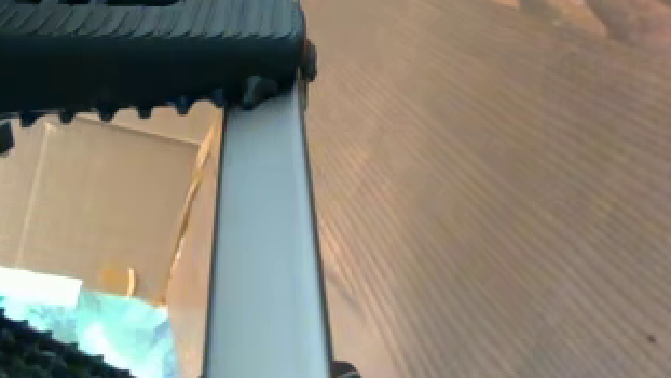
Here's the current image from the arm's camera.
How far from pixel column 242, row 325 is pixel column 346, row 214? Report lengths in cm. Digits only.
Answer: 36.5
How far off is pixel column 518, row 14 from whoever took this picture? Report lengths in cm. Digits only.
Answer: 32.4
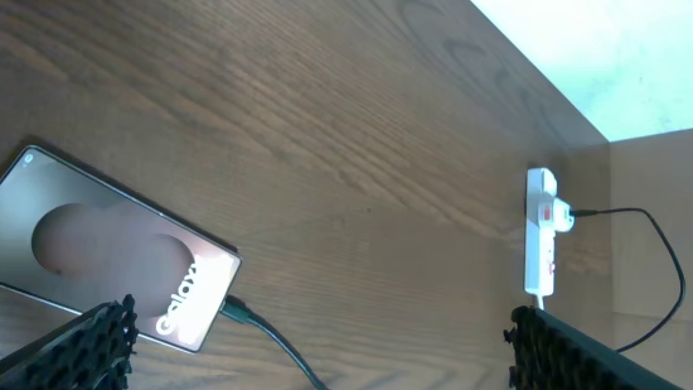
How far from pixel column 586, row 270 is pixel column 122, row 277? Report lengths in cm. Digits only.
Answer: 88.9
How far off is pixel column 536, row 245 from whoever took this picture? Report lengths in cm. Digits only.
Answer: 67.0
